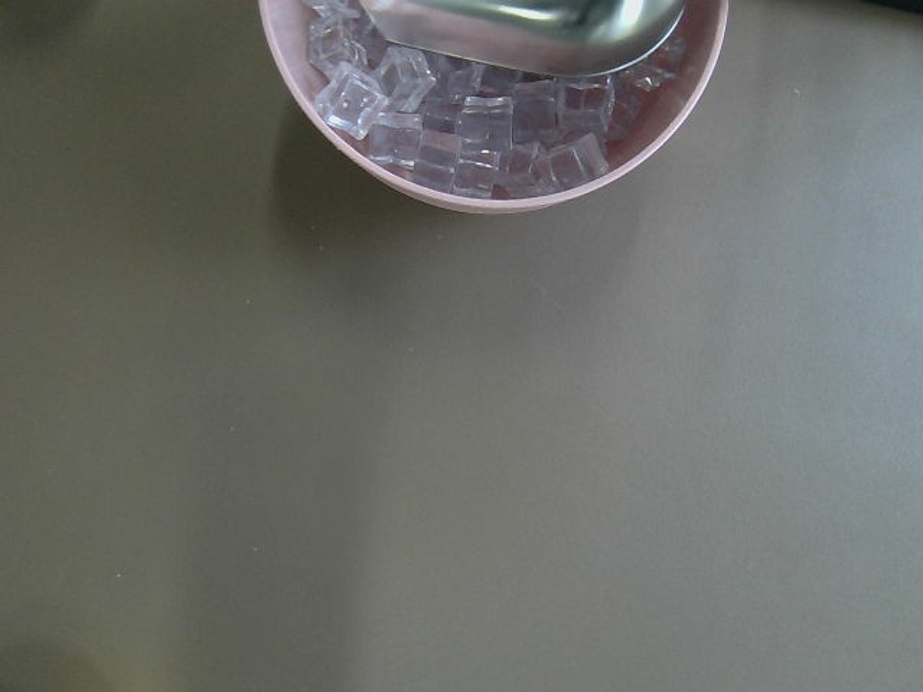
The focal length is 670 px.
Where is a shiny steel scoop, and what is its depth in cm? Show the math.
Pixel: (518, 30)
Opposite edges: (385, 38), (665, 38)
Size in the image = 665 - 385 = 280 px
Real size ≈ 12.7 cm
Depth = focal length · real size / size in the image = 670 · 12.7 / 280 = 30.4 cm
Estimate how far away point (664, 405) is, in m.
0.369
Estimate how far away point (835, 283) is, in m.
0.379
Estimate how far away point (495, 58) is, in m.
0.303
